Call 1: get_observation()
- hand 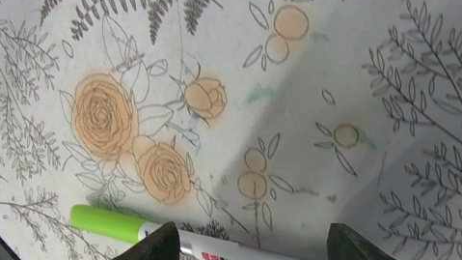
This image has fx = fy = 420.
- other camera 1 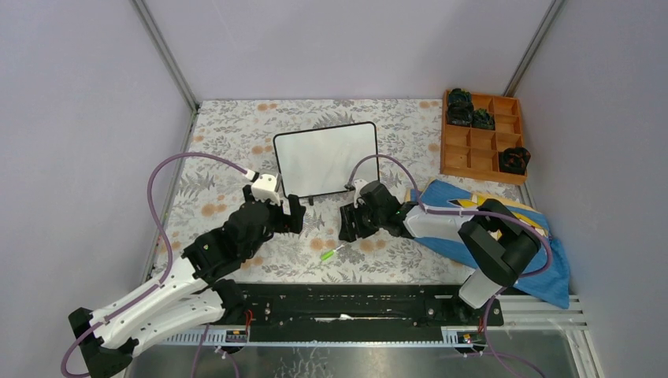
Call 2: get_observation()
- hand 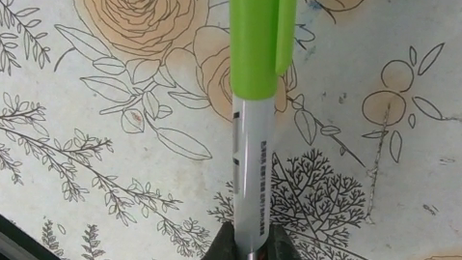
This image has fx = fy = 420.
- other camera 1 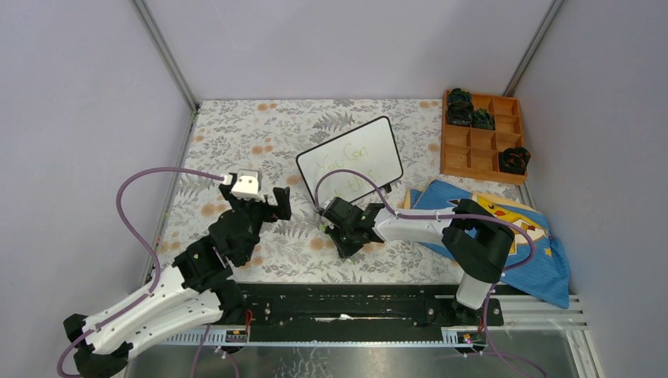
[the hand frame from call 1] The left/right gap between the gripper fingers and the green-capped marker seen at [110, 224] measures 0.066 m left.
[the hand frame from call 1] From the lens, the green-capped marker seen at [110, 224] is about 0.189 m away.
